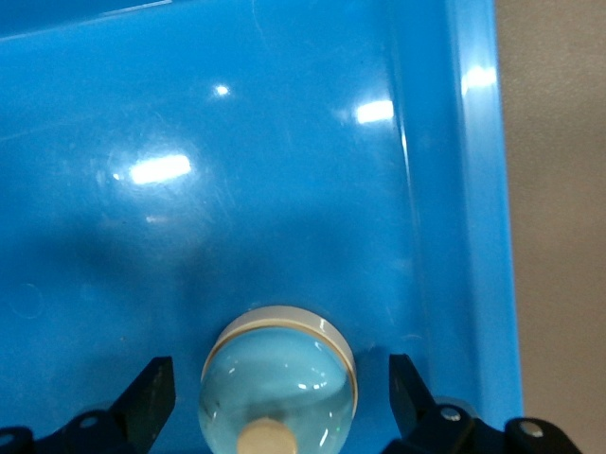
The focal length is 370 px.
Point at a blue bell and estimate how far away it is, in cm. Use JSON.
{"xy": [279, 384], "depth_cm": 12.8}
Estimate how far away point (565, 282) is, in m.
0.150
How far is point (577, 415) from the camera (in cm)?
15.9
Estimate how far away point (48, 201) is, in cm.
15.5
